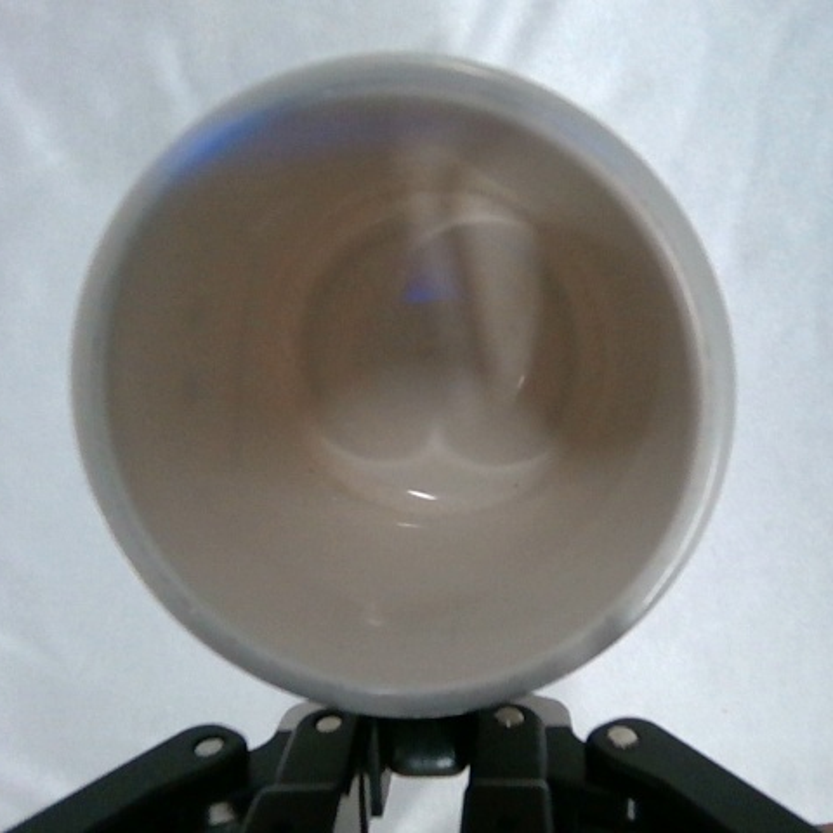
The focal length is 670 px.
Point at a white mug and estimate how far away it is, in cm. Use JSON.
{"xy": [403, 365], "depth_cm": 17.8}
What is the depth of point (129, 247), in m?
0.099
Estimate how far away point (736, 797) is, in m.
0.095
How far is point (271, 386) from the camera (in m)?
0.158
